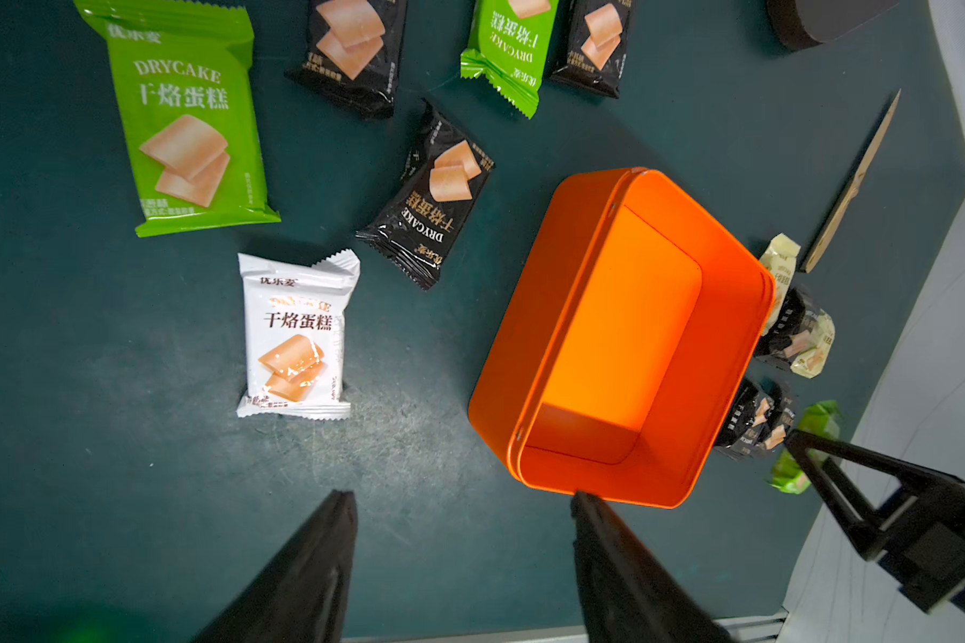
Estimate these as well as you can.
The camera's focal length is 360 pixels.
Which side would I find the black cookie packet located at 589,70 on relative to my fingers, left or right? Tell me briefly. Right, no doubt.
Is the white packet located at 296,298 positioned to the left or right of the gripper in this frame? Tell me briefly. Confirmed: left.
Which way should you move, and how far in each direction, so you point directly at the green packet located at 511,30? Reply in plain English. Needs 23 mm to the right and 127 mm up to point at the green packet located at 511,30.
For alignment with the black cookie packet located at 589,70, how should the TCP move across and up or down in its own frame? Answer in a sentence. To line the gripper up with the black cookie packet located at 589,70 in its own frame, it should move 73 mm to the right and 113 mm up.
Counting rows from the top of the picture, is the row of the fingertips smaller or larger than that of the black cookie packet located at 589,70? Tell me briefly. The row number is larger for the fingertips.
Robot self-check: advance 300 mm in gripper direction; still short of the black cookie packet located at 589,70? no
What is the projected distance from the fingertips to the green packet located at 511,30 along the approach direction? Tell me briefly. The green packet located at 511,30: 168 mm.
